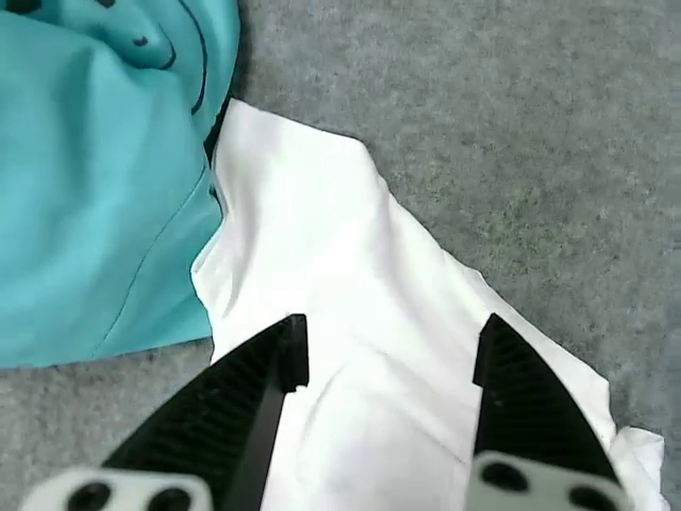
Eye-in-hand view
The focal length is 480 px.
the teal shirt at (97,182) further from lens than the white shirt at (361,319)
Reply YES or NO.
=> NO.
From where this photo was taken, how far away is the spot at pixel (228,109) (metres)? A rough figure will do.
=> 0.26 metres or so.
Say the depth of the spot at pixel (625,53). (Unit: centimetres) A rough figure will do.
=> Looks like 28 centimetres.
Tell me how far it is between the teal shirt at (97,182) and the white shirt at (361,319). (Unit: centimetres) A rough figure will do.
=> It's about 15 centimetres.
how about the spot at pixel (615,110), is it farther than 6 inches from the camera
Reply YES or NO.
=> YES.
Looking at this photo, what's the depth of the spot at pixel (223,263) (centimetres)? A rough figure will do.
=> About 25 centimetres from the camera.
